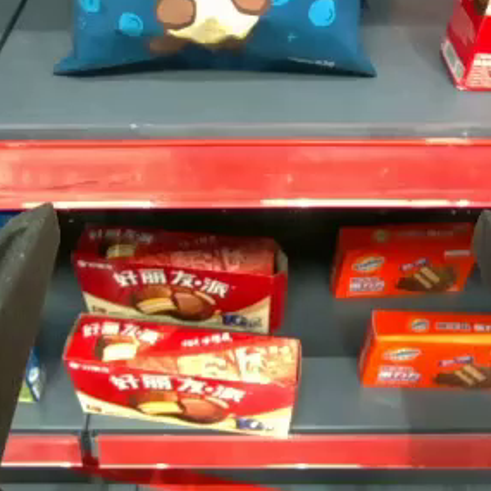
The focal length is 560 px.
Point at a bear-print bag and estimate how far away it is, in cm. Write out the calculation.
Position in the image: (195, 0)
Endpoints: (73, 4), (359, 4)
Apparent span = 359 − 73 = 286 px
True span ≈ 17.2 cm
Depth = focal length × true span ÷ apparent span = 560 × 17.2 ÷ 286 = 33.7 cm
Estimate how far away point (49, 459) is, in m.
0.669
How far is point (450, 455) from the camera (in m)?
0.659
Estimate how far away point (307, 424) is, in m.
0.640
